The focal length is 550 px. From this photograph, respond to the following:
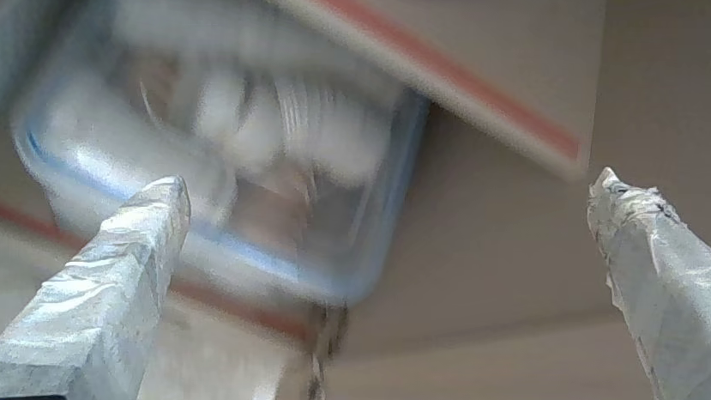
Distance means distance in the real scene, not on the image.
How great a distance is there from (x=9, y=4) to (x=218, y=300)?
0.338 meters

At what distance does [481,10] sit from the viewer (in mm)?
332

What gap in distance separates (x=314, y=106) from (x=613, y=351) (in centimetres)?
33.9

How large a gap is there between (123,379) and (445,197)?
40.1 centimetres

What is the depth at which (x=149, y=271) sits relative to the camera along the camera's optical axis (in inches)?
4.04

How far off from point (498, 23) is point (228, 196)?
0.803 feet

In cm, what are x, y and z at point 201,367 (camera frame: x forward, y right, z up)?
(67.6, -19.3, -21.0)

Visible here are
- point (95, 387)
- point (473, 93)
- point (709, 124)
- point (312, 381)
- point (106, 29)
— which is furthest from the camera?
point (312, 381)

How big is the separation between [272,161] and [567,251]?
11.58 inches

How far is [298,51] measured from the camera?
526 millimetres

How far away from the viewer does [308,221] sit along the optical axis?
472 millimetres

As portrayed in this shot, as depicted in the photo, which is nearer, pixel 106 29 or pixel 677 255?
pixel 677 255

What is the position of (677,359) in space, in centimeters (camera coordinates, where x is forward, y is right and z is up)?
(8.9, 5.3, -2.6)

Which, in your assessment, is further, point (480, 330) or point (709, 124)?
point (480, 330)

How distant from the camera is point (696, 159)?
0.262 meters

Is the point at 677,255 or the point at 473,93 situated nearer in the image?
the point at 677,255

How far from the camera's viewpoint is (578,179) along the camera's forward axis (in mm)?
333

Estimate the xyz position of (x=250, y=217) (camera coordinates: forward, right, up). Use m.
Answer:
(0.445, -0.085, -0.015)

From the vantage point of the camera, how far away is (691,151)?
10.48 inches

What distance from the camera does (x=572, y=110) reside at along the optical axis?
1.117ft

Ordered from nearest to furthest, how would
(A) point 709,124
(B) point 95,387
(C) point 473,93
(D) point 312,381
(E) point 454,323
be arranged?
(B) point 95,387, (A) point 709,124, (C) point 473,93, (E) point 454,323, (D) point 312,381

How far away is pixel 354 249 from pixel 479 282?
0.126 metres

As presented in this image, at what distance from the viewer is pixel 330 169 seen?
0.560 meters
